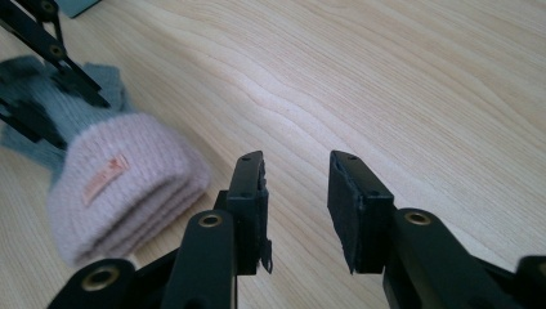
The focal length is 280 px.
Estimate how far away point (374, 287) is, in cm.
16.0
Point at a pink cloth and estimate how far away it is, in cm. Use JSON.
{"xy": [135, 177], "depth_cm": 14.5}
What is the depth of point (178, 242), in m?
0.18
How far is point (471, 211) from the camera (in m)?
0.17
